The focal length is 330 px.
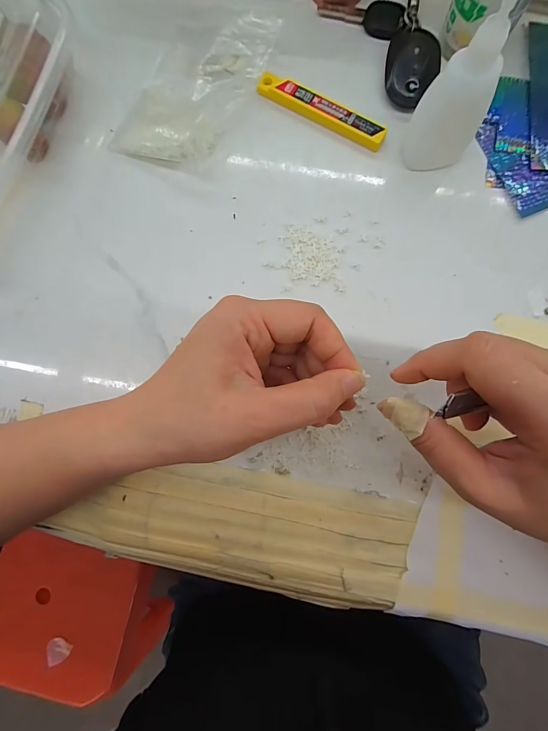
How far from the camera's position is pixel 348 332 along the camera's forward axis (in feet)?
0.76

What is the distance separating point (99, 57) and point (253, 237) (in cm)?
19.6

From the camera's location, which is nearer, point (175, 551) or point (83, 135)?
point (175, 551)

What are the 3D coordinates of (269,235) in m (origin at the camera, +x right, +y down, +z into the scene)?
(-0.003, -0.094, 0.242)

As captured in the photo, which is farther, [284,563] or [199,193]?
[199,193]

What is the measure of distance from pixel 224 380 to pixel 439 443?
0.10 meters

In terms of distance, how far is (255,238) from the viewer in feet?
0.80

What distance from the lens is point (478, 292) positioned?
0.23 meters

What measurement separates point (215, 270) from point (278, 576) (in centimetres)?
20.8

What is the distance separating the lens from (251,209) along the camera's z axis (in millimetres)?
246

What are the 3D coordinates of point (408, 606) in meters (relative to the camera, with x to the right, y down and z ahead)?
(0.083, 0.150, 0.203)

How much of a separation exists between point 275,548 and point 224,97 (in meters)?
0.32

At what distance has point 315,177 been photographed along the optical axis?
0.809 feet

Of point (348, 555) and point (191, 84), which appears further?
point (191, 84)

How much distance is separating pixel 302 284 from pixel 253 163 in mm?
101

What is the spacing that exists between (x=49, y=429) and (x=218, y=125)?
0.779ft

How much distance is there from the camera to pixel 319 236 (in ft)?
0.79

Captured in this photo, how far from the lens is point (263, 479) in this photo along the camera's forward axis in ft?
0.71

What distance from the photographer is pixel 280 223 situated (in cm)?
24.2

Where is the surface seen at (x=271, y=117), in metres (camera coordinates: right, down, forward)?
(-0.002, -0.184, 0.251)

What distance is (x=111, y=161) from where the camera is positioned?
25.3 cm
